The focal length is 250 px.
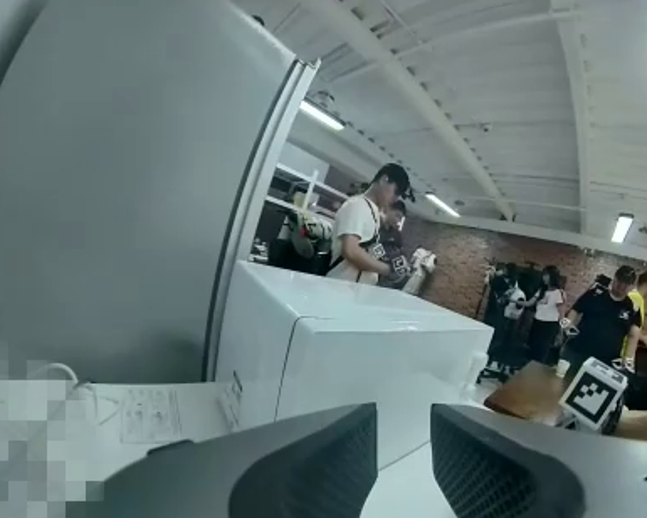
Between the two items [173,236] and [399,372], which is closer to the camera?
[399,372]

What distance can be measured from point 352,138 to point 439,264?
270.2cm

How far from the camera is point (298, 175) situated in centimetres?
352.9

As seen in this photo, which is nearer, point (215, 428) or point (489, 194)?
point (215, 428)

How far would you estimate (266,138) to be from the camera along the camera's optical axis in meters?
0.57

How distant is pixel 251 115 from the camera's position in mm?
534

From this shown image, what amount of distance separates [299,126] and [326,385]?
410.2 cm

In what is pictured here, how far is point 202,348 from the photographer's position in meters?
0.58

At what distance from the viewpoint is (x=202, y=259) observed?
54.7cm

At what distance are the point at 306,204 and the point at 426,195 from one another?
6.921 ft

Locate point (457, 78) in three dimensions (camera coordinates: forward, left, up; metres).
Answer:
(1.925, -1.146, 1.787)

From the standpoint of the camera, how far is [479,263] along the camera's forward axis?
3.83 meters

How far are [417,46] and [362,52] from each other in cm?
52.1

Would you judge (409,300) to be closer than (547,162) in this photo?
Yes

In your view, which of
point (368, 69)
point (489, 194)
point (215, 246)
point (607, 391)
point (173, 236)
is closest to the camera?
point (607, 391)

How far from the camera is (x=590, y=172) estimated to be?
1.86m

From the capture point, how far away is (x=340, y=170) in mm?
4443

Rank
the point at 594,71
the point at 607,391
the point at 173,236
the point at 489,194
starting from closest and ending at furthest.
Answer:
the point at 607,391
the point at 173,236
the point at 594,71
the point at 489,194

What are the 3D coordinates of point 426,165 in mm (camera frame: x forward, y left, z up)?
(3914, -1641, 1619)

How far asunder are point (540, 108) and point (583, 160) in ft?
2.44

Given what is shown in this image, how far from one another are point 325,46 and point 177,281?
279.2cm

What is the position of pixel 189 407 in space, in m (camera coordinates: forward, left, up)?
(0.398, 0.244, -0.242)

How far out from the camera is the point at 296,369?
0.22 m
